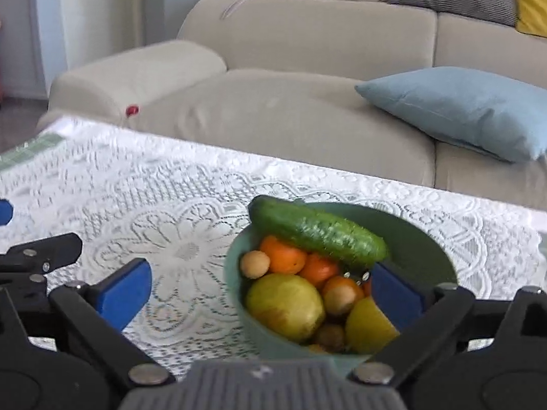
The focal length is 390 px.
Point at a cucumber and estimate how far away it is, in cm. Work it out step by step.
Pixel: (317, 231)
Edges: (310, 251), (325, 211)
Apparent span = sqrt((325 - 310)**2 + (251 - 211)**2) = 43 px
True span ~ 3.7 cm
Distance = focal length * true span / apparent span = 390 * 3.7 / 43 = 33.6 cm
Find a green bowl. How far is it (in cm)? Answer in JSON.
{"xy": [422, 245], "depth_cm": 34.1}
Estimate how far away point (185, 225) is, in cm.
49.2
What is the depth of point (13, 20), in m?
2.106
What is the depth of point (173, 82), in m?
1.145
